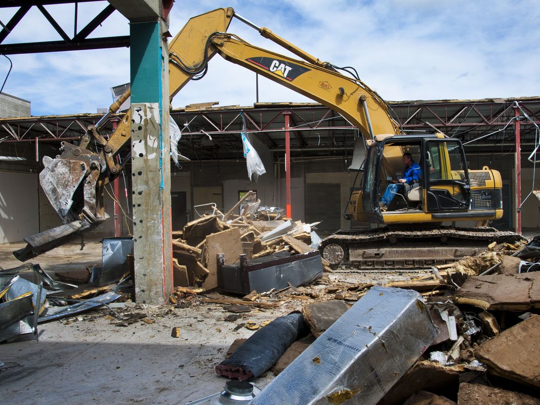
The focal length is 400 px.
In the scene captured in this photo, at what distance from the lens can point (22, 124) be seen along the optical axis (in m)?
16.0

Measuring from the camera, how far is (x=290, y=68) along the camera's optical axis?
8.13m

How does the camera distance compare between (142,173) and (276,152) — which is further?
(276,152)

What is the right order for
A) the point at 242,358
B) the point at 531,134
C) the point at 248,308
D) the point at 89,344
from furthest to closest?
the point at 531,134
the point at 248,308
the point at 89,344
the point at 242,358

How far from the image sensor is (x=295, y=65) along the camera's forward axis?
8.15 metres

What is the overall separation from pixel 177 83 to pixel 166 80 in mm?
1056

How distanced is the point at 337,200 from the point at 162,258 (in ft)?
54.9

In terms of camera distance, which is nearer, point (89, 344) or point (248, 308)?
point (89, 344)

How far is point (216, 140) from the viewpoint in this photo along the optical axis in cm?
1953

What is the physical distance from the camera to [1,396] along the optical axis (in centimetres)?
327

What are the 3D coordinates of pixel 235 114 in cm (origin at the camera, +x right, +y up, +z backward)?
(-132, 332, -1519)

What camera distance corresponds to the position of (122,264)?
7478 millimetres

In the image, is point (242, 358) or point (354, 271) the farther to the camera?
point (354, 271)

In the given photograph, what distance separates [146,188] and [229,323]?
2322mm

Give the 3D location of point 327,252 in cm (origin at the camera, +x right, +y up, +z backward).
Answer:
(133, -118, -945)

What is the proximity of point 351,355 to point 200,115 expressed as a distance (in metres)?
13.4

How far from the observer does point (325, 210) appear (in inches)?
857

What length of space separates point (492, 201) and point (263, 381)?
7425 mm

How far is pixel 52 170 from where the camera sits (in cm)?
592

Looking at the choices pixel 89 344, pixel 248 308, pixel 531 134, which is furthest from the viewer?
pixel 531 134

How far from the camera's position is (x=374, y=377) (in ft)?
8.37

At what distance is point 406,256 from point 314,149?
11904 millimetres

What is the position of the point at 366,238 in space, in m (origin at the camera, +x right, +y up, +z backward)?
(2.14, -0.80, -8.97)
